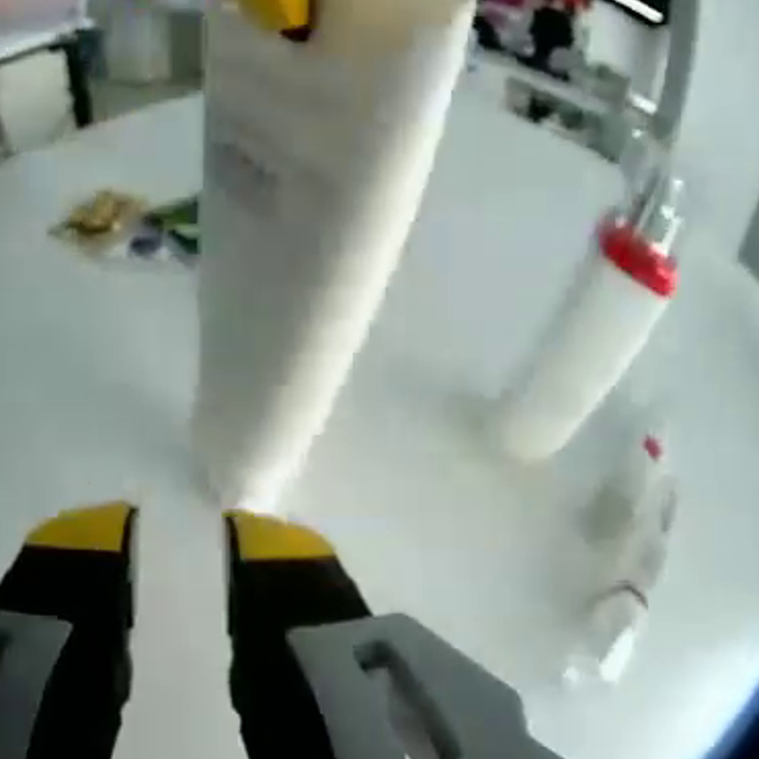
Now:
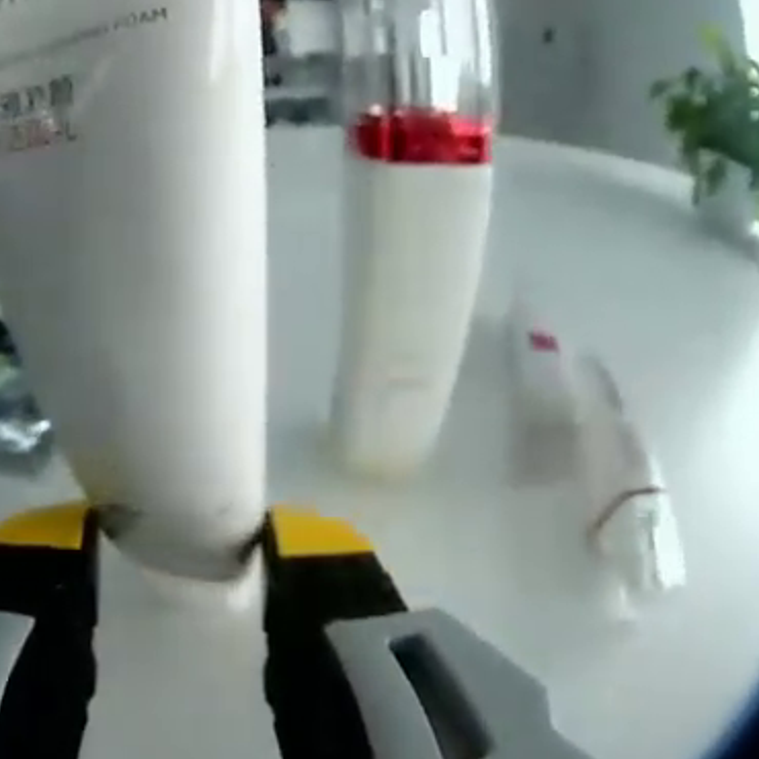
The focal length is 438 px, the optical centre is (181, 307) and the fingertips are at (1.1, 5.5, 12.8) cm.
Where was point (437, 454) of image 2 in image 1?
[542, 472]
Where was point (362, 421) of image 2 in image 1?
[512, 413]
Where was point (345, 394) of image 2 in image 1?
[513, 389]
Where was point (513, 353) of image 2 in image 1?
[630, 437]
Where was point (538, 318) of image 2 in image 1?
[659, 428]
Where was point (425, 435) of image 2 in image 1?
[541, 452]
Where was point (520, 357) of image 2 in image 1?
[632, 443]
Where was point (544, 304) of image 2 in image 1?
[670, 422]
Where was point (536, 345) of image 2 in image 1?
[645, 444]
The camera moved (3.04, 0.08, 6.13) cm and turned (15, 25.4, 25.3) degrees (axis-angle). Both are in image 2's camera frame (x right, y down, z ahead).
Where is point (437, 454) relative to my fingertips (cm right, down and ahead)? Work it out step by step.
Same point in image 1: (542, 472)
Lens distortion: too large to triangulate
Estimated depth ≈ 15.0 cm
Right of the camera ≈ 10.5 cm
Down from the camera ≈ 6.0 cm
Offset = (right, down, depth) − fingertips = (10.5, 6.0, 15.0) − (1.1, 5.5, 12.8) = (9.4, 0.5, 2.2) cm
Between the fingers? no
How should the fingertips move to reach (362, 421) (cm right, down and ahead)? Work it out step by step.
Same point in image 1: (512, 413)
Lens distortion: too large to triangulate
Estimated depth ≈ 13.7 cm
Right of the camera ≈ 6.2 cm
Down from the camera ≈ 3.9 cm
Offset = (right, down, depth) − fingertips = (6.2, 3.9, 13.7) − (1.1, 5.5, 12.8) = (5.1, -1.6, 0.9) cm
Between the fingers? no
